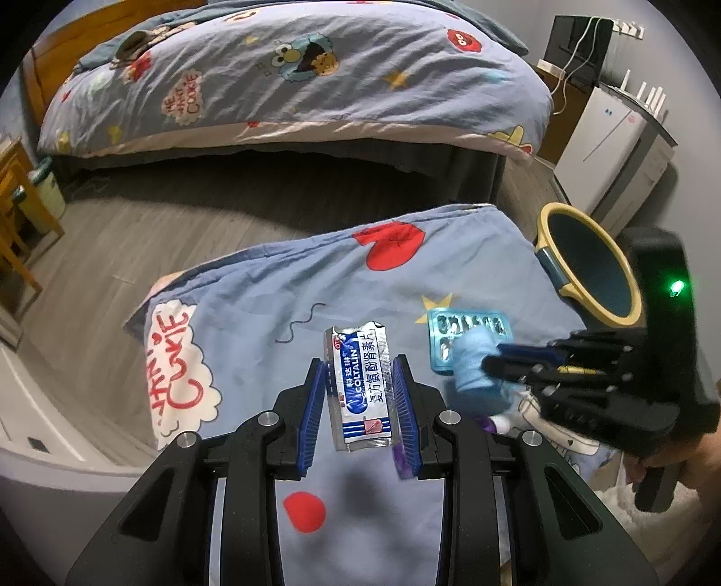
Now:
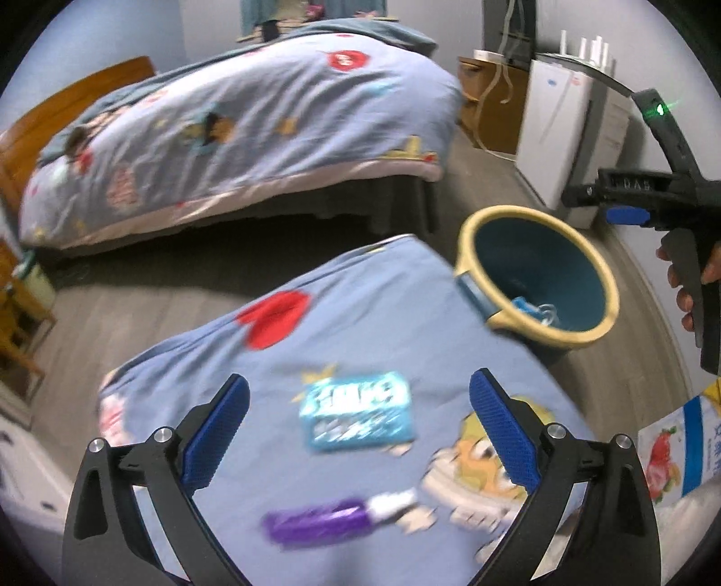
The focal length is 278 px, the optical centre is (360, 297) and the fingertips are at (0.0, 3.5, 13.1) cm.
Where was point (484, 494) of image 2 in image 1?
[566, 430]
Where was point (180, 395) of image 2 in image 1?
[284, 304]
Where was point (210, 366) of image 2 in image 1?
[325, 278]
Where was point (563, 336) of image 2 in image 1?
[609, 314]
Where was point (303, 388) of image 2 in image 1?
[425, 312]
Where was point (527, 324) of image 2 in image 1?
[587, 298]
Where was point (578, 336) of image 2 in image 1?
[617, 318]
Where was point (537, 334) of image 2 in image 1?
[594, 308]
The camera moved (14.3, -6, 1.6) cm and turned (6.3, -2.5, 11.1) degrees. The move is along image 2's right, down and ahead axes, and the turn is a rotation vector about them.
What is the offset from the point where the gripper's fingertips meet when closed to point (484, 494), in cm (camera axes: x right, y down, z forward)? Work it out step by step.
In image 1: (566, 430)
Lens distortion: too large to triangulate
Depth ≈ 18.5 cm
Right of the camera ≈ 11.1 cm
Down from the camera ≈ 17.7 cm
From the fingertips = (right, down, depth) - fingertips = (11.1, 17.7, 18.5) - (0.0, 3.5, 13.1) = (11.1, 14.2, 5.4) cm
Between the fingers? no
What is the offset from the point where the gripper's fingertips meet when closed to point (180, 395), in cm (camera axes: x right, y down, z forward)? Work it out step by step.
In image 1: (284, 304)
Lens distortion: too large to triangulate
Depth ≈ 25.0 cm
Right of the camera ≈ -20.3 cm
Down from the camera ≈ 10.9 cm
From the fingertips = (right, down, depth) - fingertips = (-20.3, 10.9, 25.0) - (0.0, 3.5, 13.1) = (-20.3, 7.4, 11.9) cm
Between the fingers? no
